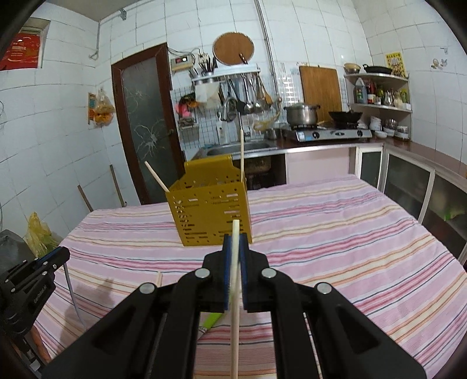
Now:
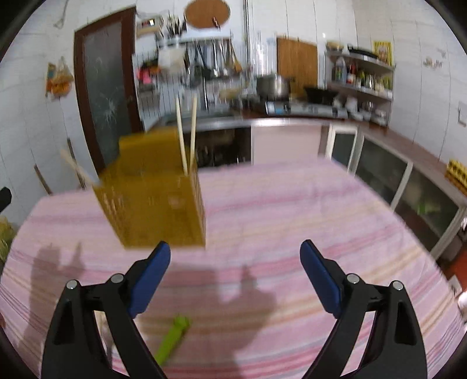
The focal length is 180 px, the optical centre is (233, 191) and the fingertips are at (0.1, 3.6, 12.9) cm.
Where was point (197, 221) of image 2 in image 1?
[246, 220]
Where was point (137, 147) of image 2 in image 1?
[197, 165]
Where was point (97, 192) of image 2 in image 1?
[168, 196]
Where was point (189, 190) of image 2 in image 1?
[243, 197]
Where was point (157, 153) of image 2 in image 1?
[214, 171]
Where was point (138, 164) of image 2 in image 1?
[199, 179]
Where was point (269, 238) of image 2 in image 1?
[302, 235]
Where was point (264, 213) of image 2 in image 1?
[298, 218]
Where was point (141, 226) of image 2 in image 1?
[201, 226]
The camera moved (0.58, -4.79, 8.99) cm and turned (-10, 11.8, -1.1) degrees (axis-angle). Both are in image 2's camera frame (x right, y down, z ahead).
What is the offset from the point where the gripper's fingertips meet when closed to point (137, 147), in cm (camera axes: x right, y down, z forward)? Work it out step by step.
Same point in image 1: (197, 165)
Lens distortion: too large to triangulate
Estimated depth ≈ 24.5 cm
Right of the camera ≈ -15.1 cm
Down from the camera ≈ -6.9 cm
From the fingertips = (right, down, depth) - fingertips = (-15.1, -6.9, 24.5) - (0.1, 3.6, 12.9) = (-15.2, -10.5, 11.6) cm
Between the fingers? no
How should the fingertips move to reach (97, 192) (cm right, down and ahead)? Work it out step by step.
Same point in image 1: (168, 196)
Lens distortion: large, but it has little effect on this depth
With the camera's turn undone = (168, 196) rotated by (10, -11.8, 1.1) degrees = (121, 161)
Disparity in y = 161 - 192 = -31 px
Pixels from centre = 161 - 191 = -30 px
Depth = (focal length * move down - pixels from centre * move ahead) / disparity = (180 * (-4.79) - (-30) * 8.99) / (-31) = (-862.2 - (-269.7)) / (-31) = -592.5 / (-31) = 19.1 cm
Right of the camera ≈ -18.3 cm
Down from the camera ≈ 0.1 cm
From the fingertips = (right, down, depth) - fingertips = (-18.3, 0.1, 19.1) - (0.1, 3.6, 12.9) = (-18.4, -3.5, 6.2) cm
Between the fingers? no
